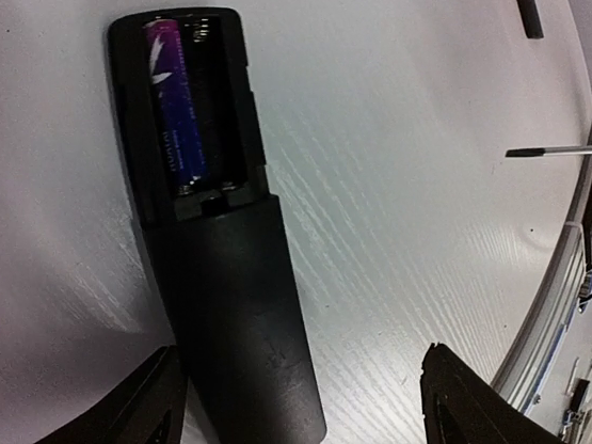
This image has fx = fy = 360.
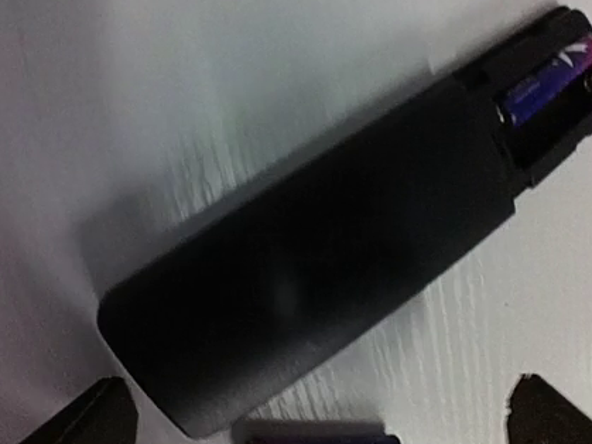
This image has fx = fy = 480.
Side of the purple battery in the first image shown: left.
